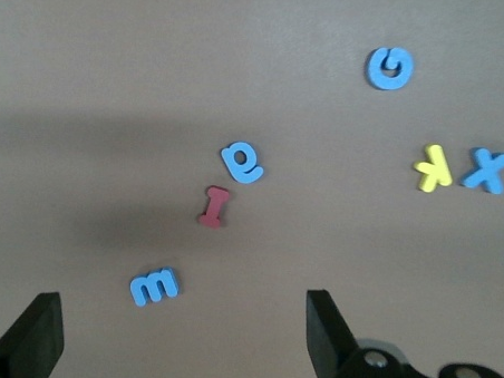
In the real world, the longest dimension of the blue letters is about 3 centimetres.
